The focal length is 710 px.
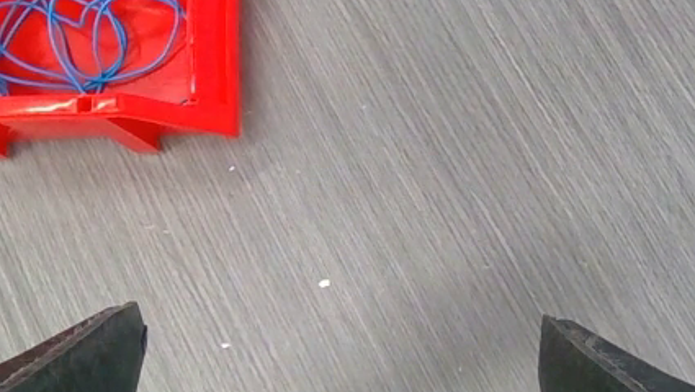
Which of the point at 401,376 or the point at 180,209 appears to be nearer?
the point at 401,376

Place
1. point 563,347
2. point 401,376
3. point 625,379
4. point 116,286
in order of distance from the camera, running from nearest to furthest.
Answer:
point 625,379 → point 563,347 → point 401,376 → point 116,286

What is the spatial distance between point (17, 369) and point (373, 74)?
0.995 feet

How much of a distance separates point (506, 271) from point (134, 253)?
0.655ft

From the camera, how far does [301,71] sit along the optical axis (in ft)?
1.289

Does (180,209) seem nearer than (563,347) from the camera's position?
No

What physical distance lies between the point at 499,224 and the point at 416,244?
0.044 meters

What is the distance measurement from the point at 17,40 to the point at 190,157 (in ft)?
0.412

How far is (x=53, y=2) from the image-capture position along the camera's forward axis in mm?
411

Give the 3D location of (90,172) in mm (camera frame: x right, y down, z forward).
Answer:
(-144, -13, 398)

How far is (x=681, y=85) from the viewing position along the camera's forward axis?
0.365m

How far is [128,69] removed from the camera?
15.76 inches

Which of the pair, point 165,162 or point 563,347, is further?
point 165,162

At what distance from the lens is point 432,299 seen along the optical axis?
36.2 cm

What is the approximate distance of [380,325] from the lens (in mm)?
363

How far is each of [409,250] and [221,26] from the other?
14.9 cm

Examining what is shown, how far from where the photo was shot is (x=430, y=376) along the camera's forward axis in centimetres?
35.6

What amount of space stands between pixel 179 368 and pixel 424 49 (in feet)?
0.707

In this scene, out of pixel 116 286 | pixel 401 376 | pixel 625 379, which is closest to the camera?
pixel 625 379

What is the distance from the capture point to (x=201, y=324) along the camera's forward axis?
1.231 ft

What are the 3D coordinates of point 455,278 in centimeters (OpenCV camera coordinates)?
(5.6, 4.3, 36.3)

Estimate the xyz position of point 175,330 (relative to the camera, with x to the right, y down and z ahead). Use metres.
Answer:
(-0.092, 0.073, 0.376)

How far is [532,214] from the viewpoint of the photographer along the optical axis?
0.363 meters
